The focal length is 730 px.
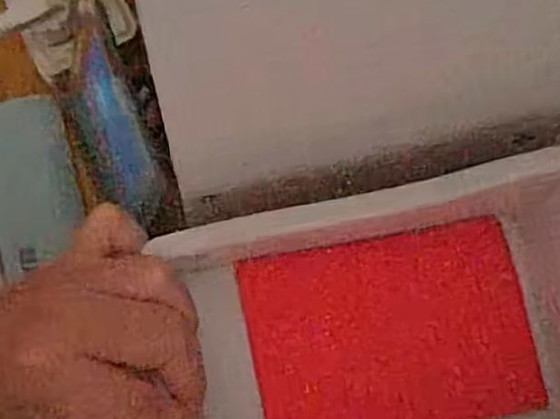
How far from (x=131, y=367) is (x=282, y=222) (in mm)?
75

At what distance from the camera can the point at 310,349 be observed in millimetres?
299

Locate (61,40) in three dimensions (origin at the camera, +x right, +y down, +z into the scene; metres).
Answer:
(-0.152, -0.118, 0.502)

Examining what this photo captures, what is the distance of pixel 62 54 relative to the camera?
0.505 m

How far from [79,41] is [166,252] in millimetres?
287

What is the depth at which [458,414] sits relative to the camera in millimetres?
291

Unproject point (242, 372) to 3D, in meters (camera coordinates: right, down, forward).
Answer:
(-0.017, 0.072, 0.316)

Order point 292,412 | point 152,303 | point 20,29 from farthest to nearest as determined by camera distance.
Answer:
point 20,29 → point 292,412 → point 152,303

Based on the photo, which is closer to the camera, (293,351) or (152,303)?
(152,303)

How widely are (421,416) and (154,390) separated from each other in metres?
0.109

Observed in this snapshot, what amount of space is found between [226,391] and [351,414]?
0.183 ft

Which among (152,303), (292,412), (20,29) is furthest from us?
(20,29)

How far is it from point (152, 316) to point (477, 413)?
0.443ft

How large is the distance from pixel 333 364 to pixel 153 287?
0.280 ft

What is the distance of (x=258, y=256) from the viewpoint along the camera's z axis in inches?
11.94

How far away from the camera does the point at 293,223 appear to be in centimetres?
26.8

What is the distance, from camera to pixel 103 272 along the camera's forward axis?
0.264 metres

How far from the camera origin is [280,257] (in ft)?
0.999

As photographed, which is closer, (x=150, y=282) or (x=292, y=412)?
(x=150, y=282)

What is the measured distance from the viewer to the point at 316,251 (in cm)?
30.5

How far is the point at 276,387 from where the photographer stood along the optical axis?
0.294 metres

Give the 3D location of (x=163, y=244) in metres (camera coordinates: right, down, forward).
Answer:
(-0.044, 0.013, 0.270)

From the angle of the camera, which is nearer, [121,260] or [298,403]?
[121,260]
